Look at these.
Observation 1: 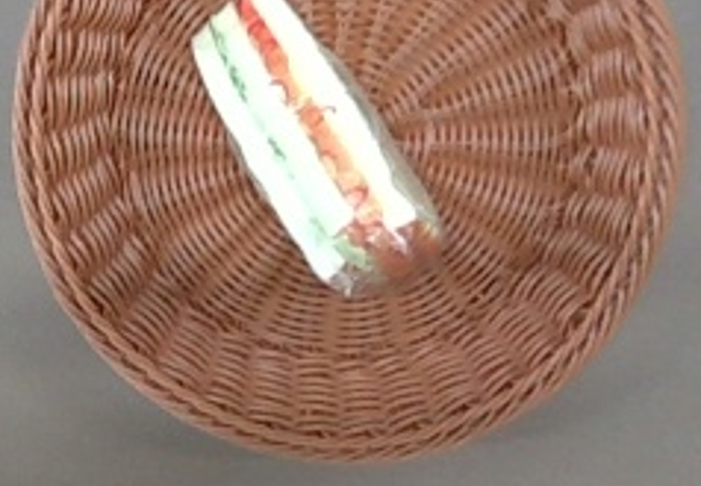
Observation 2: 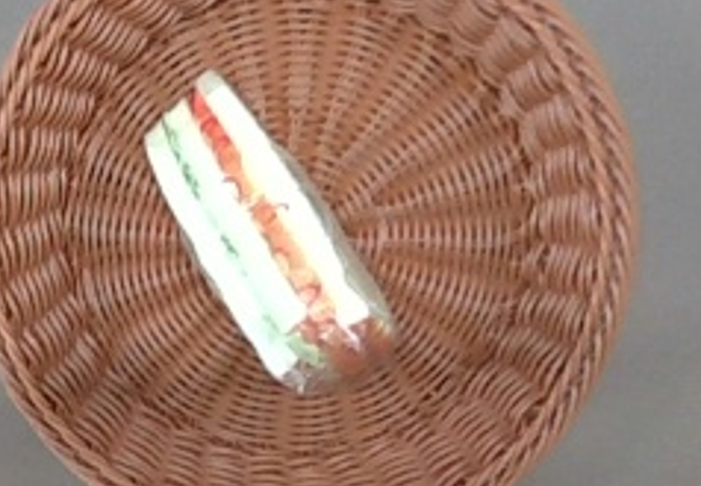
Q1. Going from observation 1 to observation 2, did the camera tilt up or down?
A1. Up

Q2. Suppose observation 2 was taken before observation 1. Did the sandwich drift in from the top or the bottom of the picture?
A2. The bottom

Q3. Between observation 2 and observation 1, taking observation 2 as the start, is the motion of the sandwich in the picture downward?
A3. No

